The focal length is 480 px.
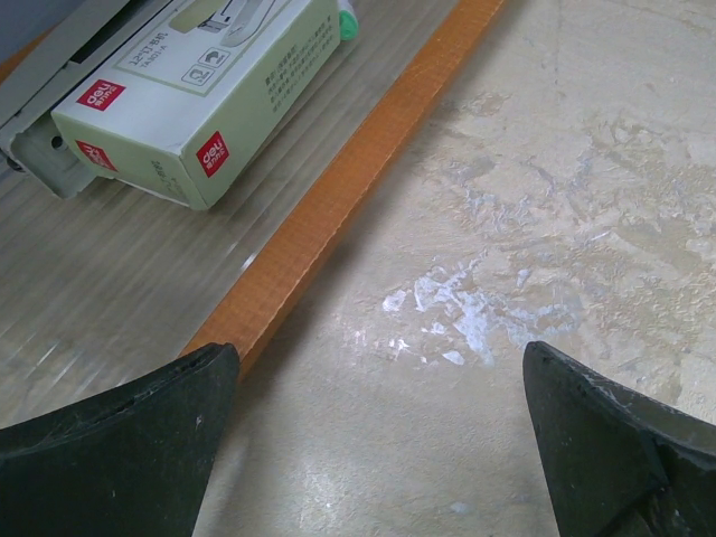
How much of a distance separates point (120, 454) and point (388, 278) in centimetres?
12.6

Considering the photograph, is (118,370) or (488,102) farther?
(488,102)

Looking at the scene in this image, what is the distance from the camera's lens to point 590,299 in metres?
0.191

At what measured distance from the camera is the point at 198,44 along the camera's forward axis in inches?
7.33

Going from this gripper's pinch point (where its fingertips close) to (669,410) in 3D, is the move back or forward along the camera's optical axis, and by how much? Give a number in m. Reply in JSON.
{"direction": "back", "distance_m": 0.063}

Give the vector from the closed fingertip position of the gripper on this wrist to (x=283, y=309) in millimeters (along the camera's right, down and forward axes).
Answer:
(-31, -11, 20)

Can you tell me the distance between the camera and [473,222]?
0.691 feet

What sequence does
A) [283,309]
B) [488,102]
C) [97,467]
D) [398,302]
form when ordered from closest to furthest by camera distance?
[97,467] → [283,309] → [398,302] → [488,102]

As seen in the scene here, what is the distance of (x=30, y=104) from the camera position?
189 millimetres

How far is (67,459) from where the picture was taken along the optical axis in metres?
0.078

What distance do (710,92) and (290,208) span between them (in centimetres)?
23.0

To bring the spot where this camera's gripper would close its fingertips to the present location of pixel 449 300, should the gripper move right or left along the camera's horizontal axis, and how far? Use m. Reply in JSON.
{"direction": "right", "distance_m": 0.031}

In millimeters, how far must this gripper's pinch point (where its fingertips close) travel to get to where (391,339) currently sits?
41

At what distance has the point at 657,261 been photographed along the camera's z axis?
0.197m

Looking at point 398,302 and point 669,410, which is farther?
point 398,302

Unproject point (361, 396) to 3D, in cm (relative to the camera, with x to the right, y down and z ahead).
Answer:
(0.2, 4.7, 17.9)

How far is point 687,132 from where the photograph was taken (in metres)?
0.228

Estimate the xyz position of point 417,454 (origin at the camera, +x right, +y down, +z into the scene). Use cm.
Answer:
(2.1, 6.6, 16.8)

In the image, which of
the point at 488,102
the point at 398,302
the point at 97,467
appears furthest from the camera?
the point at 488,102

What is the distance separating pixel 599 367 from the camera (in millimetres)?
178

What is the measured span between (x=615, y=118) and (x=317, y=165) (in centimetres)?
15.5

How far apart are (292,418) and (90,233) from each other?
0.114 metres

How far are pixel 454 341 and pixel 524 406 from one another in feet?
0.115

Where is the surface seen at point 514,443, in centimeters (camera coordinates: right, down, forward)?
(5.6, 6.3, 16.7)

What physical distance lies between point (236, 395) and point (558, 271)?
5.45 inches

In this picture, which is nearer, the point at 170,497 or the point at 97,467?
the point at 97,467

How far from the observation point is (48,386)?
0.182 metres
